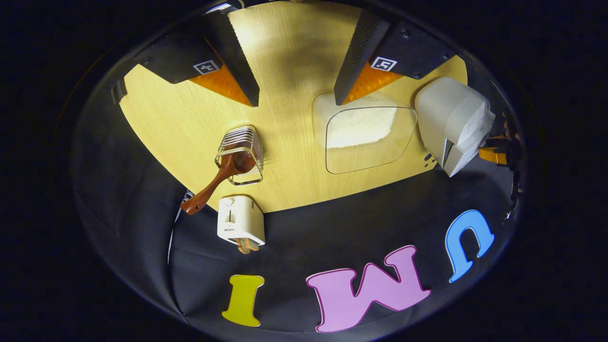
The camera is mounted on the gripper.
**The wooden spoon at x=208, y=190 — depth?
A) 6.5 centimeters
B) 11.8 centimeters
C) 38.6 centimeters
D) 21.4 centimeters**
D

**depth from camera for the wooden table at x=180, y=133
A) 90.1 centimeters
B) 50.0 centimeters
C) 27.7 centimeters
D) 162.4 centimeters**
C

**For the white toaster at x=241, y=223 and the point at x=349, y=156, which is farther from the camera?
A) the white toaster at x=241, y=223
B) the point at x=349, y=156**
A

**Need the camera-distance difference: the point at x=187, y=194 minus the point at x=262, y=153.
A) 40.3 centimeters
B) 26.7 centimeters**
B

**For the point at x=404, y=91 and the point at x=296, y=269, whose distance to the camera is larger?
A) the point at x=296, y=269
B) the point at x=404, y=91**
A

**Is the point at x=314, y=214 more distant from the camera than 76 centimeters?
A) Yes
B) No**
B

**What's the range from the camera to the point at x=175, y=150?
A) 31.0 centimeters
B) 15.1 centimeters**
A

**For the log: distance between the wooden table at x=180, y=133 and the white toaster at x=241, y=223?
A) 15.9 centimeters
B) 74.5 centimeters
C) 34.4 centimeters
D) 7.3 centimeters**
C

